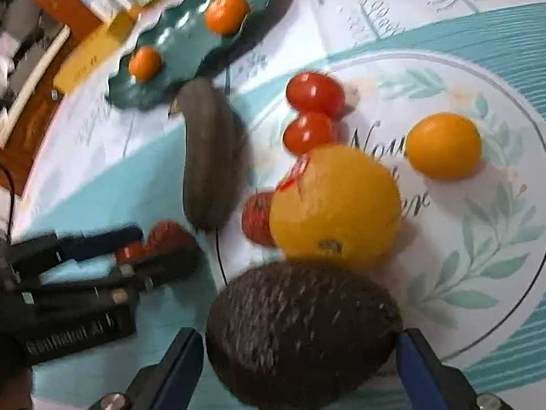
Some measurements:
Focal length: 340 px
To fit around the avocado located at (296, 333), the fingers should spread 6.3 centimetres.
The camera depth at the small orange located at (228, 10) is 26.9 centimetres.
